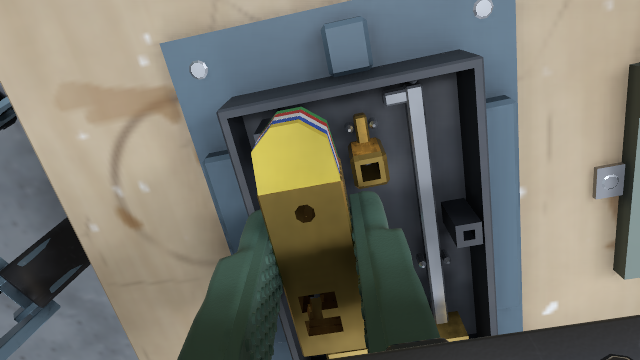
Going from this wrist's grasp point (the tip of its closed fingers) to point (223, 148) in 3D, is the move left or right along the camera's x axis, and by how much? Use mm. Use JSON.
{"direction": "left", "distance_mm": 48}

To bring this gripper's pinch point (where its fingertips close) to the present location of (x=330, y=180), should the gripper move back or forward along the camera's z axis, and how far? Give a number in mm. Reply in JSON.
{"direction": "back", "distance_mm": 32}

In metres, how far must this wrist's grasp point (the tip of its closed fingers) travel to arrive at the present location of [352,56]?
0.076

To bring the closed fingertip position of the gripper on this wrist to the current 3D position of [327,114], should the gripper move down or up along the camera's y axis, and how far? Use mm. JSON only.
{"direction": "up", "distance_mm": 48}

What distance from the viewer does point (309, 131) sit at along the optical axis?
114 millimetres

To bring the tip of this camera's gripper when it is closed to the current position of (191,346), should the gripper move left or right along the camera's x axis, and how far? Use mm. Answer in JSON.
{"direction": "left", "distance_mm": 27}

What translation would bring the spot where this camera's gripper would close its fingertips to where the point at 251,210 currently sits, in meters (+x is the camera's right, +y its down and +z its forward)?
(-0.030, -0.002, 0.035)

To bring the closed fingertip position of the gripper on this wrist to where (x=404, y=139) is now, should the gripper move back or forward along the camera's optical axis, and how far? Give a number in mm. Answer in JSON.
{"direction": "forward", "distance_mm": 48}

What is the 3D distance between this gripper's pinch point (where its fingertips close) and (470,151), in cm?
8.4

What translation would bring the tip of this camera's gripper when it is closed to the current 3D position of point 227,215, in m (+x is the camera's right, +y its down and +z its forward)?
(-0.046, 0.002, 0.057)

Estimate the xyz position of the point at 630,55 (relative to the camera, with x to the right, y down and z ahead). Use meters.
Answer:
(0.148, -0.059, 0.195)

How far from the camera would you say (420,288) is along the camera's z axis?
93mm

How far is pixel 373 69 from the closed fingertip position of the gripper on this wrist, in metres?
0.077

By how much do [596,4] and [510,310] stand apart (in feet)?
0.554

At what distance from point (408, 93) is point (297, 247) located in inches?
3.69

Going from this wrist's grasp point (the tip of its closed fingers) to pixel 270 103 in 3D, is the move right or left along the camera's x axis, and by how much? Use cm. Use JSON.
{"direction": "left", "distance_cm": 1.9}

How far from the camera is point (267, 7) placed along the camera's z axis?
18.9 centimetres

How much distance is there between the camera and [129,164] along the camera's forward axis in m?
0.220

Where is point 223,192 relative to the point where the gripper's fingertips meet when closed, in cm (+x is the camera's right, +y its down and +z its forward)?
(-4.7, -1.0, 5.2)

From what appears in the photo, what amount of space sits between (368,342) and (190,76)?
0.155 metres
